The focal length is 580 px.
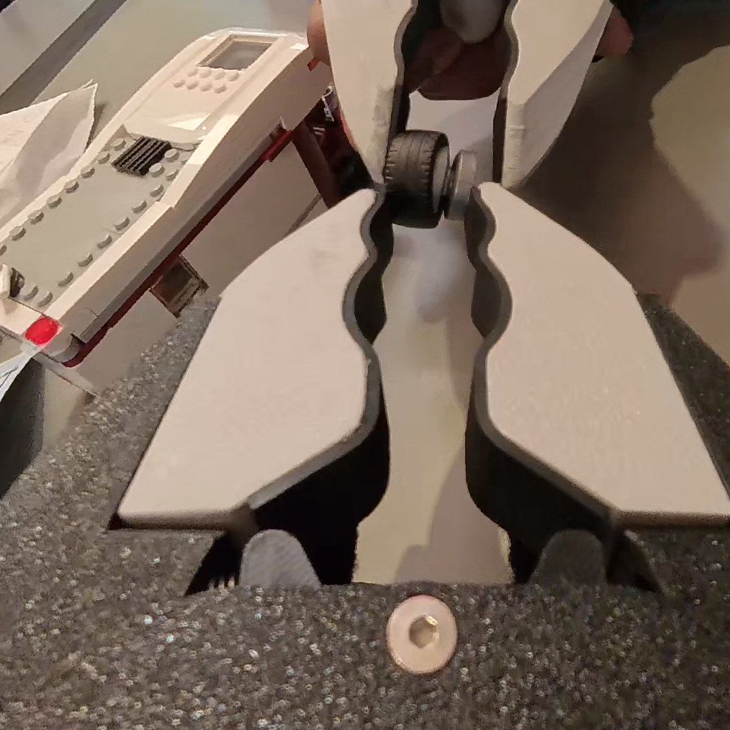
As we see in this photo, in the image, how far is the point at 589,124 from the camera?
0.823 ft

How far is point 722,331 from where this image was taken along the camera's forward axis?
0.186 metres

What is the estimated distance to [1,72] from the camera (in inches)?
20.34

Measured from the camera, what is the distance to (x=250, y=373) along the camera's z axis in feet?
0.275

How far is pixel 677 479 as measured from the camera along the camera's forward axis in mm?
67

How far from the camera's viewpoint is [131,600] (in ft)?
0.212

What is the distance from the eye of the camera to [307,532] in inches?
3.05

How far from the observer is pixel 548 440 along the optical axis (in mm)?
73
